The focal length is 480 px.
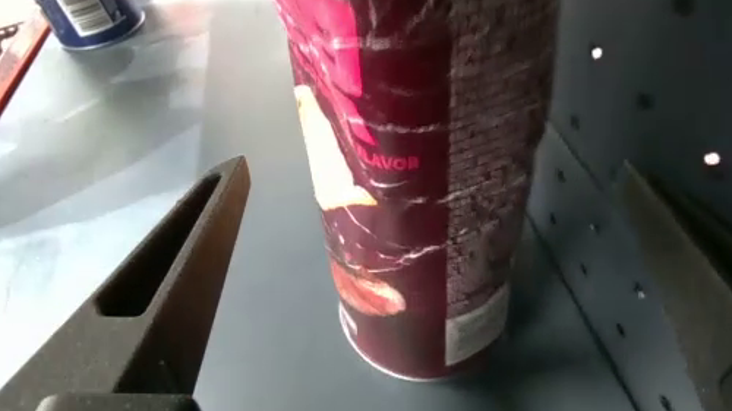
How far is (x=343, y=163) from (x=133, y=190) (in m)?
0.199

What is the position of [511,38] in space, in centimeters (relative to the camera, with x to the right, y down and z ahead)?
(2.4, -2.8, 7.8)

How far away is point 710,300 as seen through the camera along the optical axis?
8.1 cm

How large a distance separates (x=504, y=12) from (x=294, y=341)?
0.161 metres

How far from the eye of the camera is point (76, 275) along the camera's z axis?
231 millimetres

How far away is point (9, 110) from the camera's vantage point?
0.332 metres

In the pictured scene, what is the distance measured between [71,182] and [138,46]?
142 mm

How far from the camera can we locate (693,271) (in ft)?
0.284

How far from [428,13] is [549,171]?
0.410 feet

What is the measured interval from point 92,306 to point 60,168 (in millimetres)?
243

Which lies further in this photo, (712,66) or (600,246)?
(600,246)

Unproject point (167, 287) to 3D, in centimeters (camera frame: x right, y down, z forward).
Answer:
(-3.3, 1.4, 8.4)

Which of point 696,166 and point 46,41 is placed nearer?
point 696,166

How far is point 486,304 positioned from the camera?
13.6cm

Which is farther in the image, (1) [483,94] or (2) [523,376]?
(2) [523,376]

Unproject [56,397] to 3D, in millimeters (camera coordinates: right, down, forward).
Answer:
(-39, 25, 65)

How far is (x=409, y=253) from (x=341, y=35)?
0.056 metres

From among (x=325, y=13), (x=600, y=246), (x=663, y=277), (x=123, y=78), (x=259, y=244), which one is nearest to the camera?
(x=325, y=13)

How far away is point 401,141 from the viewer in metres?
0.089

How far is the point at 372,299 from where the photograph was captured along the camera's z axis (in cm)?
13.2

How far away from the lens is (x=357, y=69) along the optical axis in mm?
80

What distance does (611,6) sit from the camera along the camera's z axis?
0.115 m

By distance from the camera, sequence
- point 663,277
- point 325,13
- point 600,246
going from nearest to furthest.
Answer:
point 325,13
point 663,277
point 600,246
